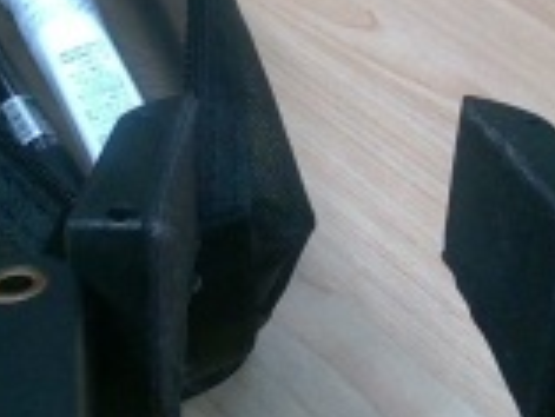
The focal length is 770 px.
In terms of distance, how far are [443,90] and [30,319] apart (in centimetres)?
21.3

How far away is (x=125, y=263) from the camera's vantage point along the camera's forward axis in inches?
2.77

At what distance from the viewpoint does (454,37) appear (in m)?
0.27

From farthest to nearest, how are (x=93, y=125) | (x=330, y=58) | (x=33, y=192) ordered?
1. (x=330, y=58)
2. (x=93, y=125)
3. (x=33, y=192)

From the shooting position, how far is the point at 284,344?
200mm

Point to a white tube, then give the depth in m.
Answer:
[72,51], 0.206 m

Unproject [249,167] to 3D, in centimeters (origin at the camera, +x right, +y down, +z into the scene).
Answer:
(-0.5, -0.7, 13.0)

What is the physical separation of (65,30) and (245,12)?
7.1 centimetres

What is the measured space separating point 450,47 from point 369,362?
0.12 meters

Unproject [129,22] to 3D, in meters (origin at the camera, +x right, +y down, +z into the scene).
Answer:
(-0.046, -0.057, 0.232)

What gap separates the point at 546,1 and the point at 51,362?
277 mm

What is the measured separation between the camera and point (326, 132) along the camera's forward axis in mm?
238

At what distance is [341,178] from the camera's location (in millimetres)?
230

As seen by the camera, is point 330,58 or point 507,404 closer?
point 507,404

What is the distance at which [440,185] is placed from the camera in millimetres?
236

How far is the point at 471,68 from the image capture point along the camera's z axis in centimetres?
26.4

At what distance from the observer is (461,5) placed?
28.1 cm

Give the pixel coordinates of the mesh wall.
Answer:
[228, 143]
